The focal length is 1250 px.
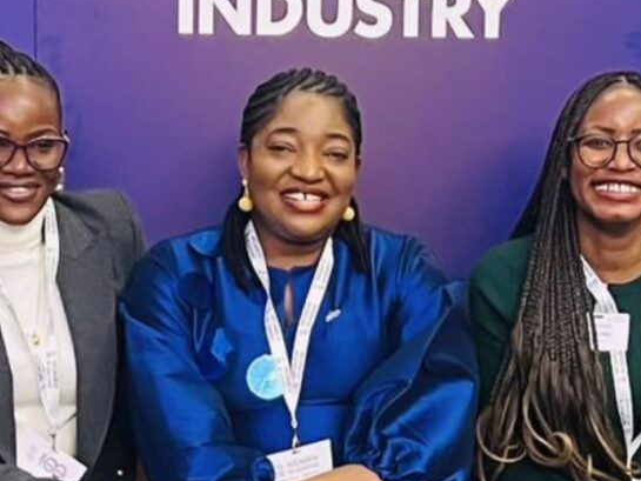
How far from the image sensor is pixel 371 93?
3344 mm

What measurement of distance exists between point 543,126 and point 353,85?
20.6 inches

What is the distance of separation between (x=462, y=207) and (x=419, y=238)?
14cm

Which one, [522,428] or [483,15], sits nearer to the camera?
[522,428]

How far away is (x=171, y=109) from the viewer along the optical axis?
335 centimetres

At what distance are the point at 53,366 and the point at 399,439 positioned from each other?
747 millimetres

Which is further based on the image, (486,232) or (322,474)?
(486,232)

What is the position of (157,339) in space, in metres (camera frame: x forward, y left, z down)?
(2.68, 0.35, 0.21)

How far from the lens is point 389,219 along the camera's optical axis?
342cm

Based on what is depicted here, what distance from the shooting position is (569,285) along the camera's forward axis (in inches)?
112

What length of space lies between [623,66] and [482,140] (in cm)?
42

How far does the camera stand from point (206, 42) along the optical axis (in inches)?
130

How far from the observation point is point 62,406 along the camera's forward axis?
269 cm

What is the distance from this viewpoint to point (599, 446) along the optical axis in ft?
9.06

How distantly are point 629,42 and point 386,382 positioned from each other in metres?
1.25

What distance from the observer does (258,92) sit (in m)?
2.84

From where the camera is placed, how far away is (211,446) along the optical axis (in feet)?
8.44

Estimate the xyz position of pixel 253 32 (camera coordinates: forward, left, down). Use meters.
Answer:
(3.30, 0.18, -0.55)

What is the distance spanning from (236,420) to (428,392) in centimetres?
43

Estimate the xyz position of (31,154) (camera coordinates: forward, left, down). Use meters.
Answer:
(2.65, 0.61, -0.18)

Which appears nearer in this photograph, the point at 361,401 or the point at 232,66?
the point at 361,401
